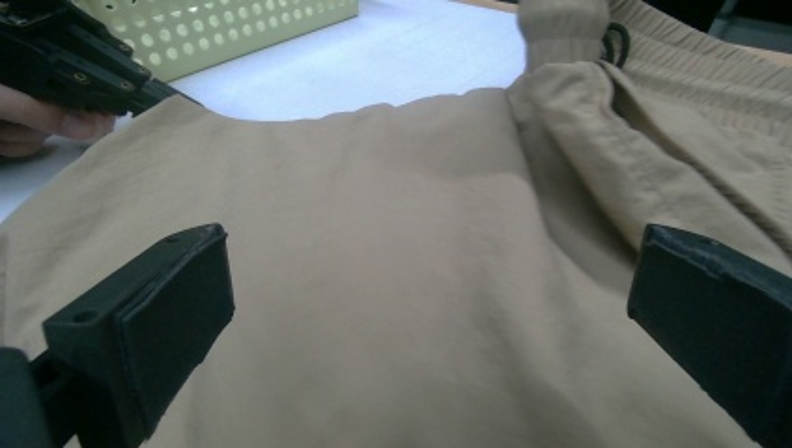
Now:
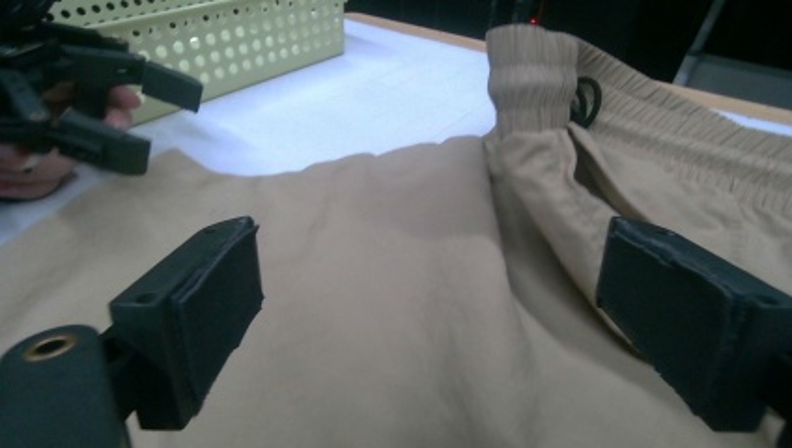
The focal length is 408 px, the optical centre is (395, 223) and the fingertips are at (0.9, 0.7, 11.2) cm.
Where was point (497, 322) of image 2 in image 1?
[532, 255]
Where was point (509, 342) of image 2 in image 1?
[545, 279]
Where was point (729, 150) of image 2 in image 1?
[769, 92]
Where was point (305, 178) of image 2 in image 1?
[324, 126]
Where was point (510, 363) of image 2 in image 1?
[546, 295]
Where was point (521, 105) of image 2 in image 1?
[553, 34]
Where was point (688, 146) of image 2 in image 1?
[723, 90]
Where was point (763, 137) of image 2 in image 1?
out of view
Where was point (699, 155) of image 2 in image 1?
[736, 99]
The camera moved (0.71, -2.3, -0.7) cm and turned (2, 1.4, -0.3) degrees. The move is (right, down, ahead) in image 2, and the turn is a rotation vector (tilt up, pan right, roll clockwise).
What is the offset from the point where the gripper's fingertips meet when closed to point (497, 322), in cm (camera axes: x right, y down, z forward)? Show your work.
Match in image 1: (532, 255)
Lens distortion: small
Without the rotation = (532, 255) rotated by (-2, -1.4, 0.3) degrees = (521, 270)
Shift in y = 270 - 322 = -52 px
Pixels from centre = 270 - 223 = 47 px
Depth = (focal length * move down - pixels from centre * move ahead) / shift = (408 * (-2.3) - 47 * (-0.7)) / (-52) = (-938.4 - (-32.9)) / (-52) = -905.5 / (-52) = 17.4 cm
Right of the camera = (x - centre x) * depth / focal length = (497 - 395) * 17.4 / 408 = 4.3 cm
Down from the camera = (y - centre y) * depth / focal length = (322 - 223) * 17.4 / 408 = 4.2 cm
From the fingertips = (right, down, depth) - fingertips = (4.3, 4.2, 17.4) - (0.9, 0.7, 11.2) = (3.4, 3.5, 6.2) cm
Between the fingers? no
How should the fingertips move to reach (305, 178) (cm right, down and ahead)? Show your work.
Match in image 1: (324, 126)
Lens distortion: small
Without the rotation = (324, 126) rotated by (-2, -1.4, 0.3) degrees = (315, 140)
Shift in y = 140 - 178 = -38 px
Pixels from centre = 140 - 223 = -83 px
Depth = (focal length * move down - pixels from centre * move ahead) / shift = (408 * (-2.3) - (-83) * (-0.7)) / (-38) = (-938.4 - 58.1) / (-38) = -996.5 / (-38) = 26.2 cm
Right of the camera = (x - centre x) * depth / focal length = (305 - 395) * 26.2 / 408 = -5.8 cm
Down from the camera = (y - centre y) * depth / focal length = (178 - 223) * 26.2 / 408 = -2.9 cm
From the fingertips = (right, down, depth) - fingertips = (-5.8, -2.9, 26.2) - (0.9, 0.7, 11.2) = (-6.7, -3.6, 15.0) cm
Between the fingers? no
